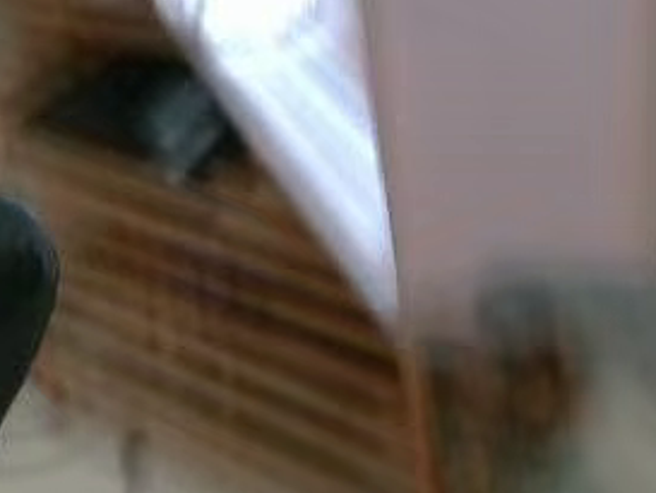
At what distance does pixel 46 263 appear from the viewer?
99mm

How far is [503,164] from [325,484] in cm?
75.9

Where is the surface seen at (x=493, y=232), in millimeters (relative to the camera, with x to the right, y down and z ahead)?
(44, -4, 264)

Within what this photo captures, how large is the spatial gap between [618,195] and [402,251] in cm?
6.3

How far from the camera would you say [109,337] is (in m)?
0.958

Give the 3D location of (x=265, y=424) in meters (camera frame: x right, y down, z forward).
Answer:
(-0.061, 0.169, 0.952)

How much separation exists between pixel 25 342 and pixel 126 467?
3.359ft

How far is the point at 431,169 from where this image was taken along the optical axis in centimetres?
25.5

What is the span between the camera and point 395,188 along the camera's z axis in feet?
0.865

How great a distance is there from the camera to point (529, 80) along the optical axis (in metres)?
0.231

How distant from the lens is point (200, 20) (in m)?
0.482

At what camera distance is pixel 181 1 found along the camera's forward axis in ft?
1.605

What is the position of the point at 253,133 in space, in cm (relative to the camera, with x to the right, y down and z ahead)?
(-3.3, -5.0, 43.0)

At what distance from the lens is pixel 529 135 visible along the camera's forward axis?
24.1 cm

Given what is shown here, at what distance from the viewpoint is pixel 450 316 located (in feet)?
0.950

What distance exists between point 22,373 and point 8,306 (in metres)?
0.012
